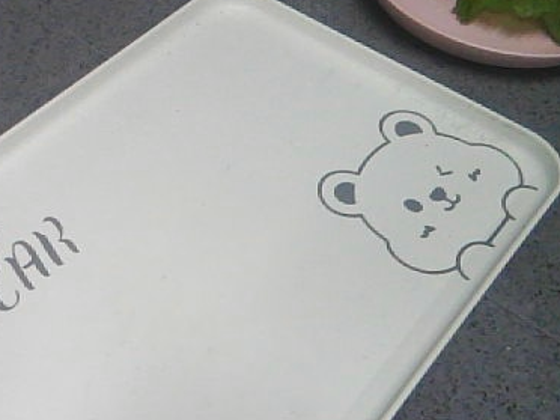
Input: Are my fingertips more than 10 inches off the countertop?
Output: No.
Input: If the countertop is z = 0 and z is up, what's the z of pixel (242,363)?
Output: Approx. 0.0 inches.
